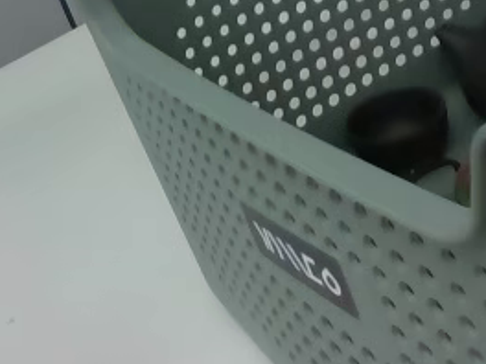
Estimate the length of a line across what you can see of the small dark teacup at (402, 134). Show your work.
Physical size ≈ 4.7 cm
Edges: (347, 134), (448, 134)
Apparent size = 448 - 347 = 101 px
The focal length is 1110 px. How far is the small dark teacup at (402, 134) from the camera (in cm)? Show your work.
Depth = focal length · physical size / apparent size = 1110 · 4.7 / 101 = 51.7 cm
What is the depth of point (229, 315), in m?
0.47
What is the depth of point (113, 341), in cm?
49.0
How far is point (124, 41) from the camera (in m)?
0.36
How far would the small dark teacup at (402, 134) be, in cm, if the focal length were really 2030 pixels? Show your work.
Depth = focal length · physical size / apparent size = 2030 · 4.7 / 101 = 94.5 cm
